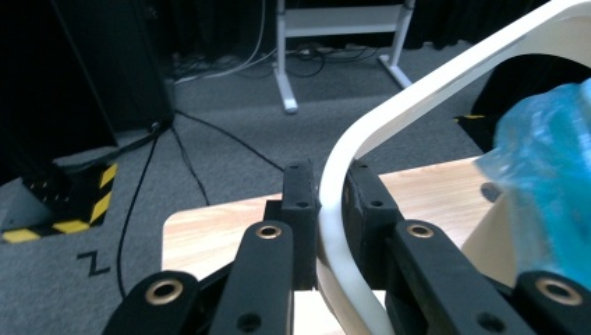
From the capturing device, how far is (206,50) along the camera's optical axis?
189.4 centimetres

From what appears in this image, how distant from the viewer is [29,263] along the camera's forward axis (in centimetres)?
103.0

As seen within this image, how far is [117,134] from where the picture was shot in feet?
4.725

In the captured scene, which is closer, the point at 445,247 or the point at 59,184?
the point at 445,247

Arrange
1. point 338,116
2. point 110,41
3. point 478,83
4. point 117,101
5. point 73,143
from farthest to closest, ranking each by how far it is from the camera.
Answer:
point 478,83, point 338,116, point 117,101, point 73,143, point 110,41

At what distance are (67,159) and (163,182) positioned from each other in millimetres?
416

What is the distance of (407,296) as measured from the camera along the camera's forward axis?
70mm

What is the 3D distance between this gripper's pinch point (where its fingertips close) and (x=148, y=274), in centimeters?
110.2

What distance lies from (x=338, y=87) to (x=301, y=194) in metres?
1.823

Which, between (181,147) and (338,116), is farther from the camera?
(338,116)

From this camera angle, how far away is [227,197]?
125.2cm

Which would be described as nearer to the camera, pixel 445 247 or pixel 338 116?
pixel 445 247

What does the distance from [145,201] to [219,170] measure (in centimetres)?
32.1

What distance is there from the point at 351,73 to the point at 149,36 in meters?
1.202

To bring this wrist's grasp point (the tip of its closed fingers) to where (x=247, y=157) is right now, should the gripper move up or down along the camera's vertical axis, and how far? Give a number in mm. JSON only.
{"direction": "up", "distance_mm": 60}

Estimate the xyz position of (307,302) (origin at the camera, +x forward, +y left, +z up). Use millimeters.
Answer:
(392, -14, -174)

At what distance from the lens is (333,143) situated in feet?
4.901

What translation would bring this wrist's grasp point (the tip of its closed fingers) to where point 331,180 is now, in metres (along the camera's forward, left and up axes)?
(-0.017, -0.001, 0.003)

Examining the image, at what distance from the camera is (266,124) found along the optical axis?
61.56 inches

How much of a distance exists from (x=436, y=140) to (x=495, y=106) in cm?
33.5

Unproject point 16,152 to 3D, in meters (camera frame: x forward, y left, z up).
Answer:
(0.985, 0.919, 0.051)

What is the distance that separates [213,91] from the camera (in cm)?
174.3

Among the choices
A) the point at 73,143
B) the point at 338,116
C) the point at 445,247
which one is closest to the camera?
the point at 445,247

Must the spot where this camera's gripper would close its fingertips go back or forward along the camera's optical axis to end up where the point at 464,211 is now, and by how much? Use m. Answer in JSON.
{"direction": "forward", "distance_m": 0.381}

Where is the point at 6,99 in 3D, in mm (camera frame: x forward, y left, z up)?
(989, 953, 225)

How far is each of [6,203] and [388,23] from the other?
2.067 m

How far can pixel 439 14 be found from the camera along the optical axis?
2.089 meters
